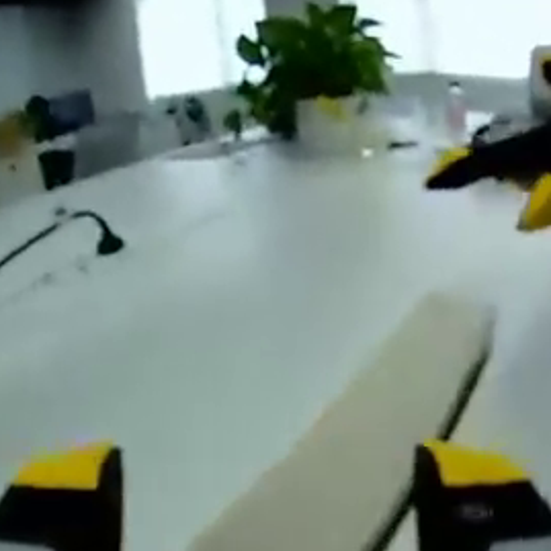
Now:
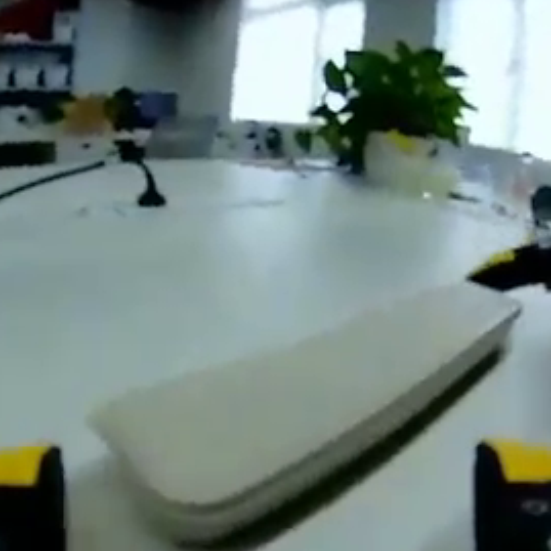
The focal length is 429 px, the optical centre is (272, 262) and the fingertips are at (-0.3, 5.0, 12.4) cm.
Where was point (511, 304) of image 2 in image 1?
[488, 309]
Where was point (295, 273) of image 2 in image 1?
[277, 290]
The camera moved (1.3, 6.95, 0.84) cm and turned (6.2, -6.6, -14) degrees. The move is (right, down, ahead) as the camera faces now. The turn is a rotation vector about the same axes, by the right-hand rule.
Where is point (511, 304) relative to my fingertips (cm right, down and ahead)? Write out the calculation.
Same point in image 1: (488, 309)
Lens distortion: large, but it mostly cancels out here
Corrected for the turn = (488, 309) rotated by (-6.2, 6.6, 14) degrees = (534, 424)
Parallax in y = 424 - 304 = 120 px
Pixels from centre = 424 - 262 = 162 px
Depth = (focal length * move down - pixels from centre * move ahead) / parallax = (429 * 6.95 - 162 * 0.84) / 120 = (2981.55 - 136.08) / 120 = 2845.47 / 120 = 23.7 cm
Right of the camera ≈ 14.9 cm
Down from the camera ≈ 2.6 cm
Offset = (right, down, depth) - fingertips = (14.9, 2.6, 23.7) - (-0.3, 5.0, 12.4) = (15.2, -2.4, 11.3) cm
If I closed now, would that point be between the fingertips? no
